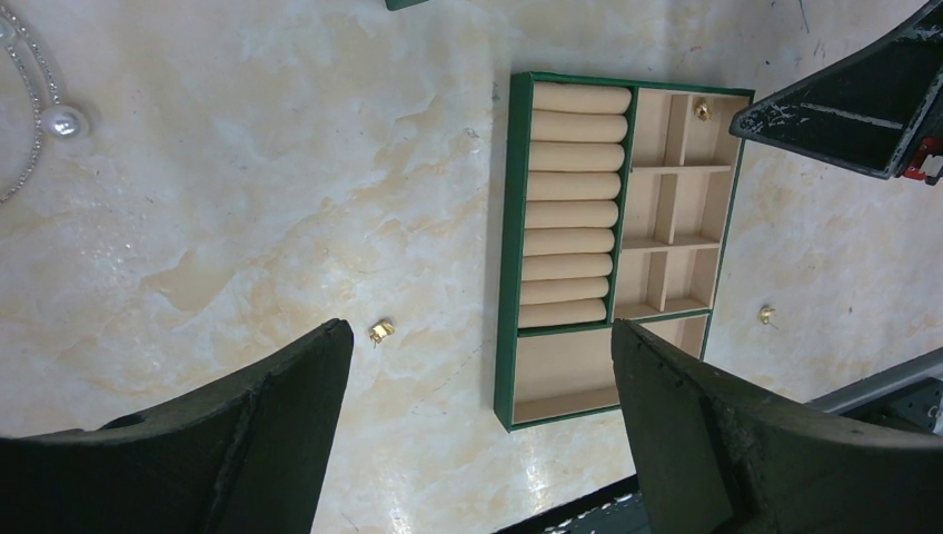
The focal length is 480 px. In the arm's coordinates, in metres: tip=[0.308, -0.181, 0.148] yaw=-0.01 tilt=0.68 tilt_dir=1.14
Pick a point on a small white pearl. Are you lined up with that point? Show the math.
Small white pearl: pixel (63, 119)
Where the gripper would land if it went straight down: (404, 243)
Error right in the image ≈ -0.144 m
Error up in the image ≈ 0.065 m
Image right, in the arm's axes = (cos(yaw), sin(yaw)) = (cos(-0.01), sin(-0.01)) = (1.000, -0.010)
Image up, in the arm's axes = (-sin(yaw), cos(yaw)) = (0.010, 1.000)
Move = error right × image right + error up × image up = -0.144 × (1.000, -0.010) + 0.065 × (0.010, 1.000) = (-0.143, 0.066) m
Target = tip + move = (0.308, -0.181) + (-0.143, 0.066) = (0.165, -0.115) m
Distance to move = √((-0.143)² + 0.066²) = 0.157 m
Lined up (within 0.02 m)? 0.157 ≥ 0.02, so no
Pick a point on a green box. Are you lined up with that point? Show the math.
Green box: pixel (522, 80)
Where the gripper would land if it went straight down: (404, 243)
Error right in the image ≈ 0.063 m
Error up in the image ≈ 0.088 m
Image right, in the arm's axes = (cos(yaw), sin(yaw)) = (cos(-0.01), sin(-0.01)) = (1.000, -0.010)
Image up, in the arm's axes = (-sin(yaw), cos(yaw)) = (0.010, 1.000)
Move = error right × image right + error up × image up = 0.063 × (1.000, -0.010) + 0.088 × (0.010, 1.000) = (0.064, 0.087) m
Target = tip + move = (0.308, -0.181) + (0.064, 0.087) = (0.372, -0.094) m
Distance to move = √(0.064² + 0.087²) = 0.108 m
Lined up (within 0.02 m)? 0.108 ≥ 0.02, so no
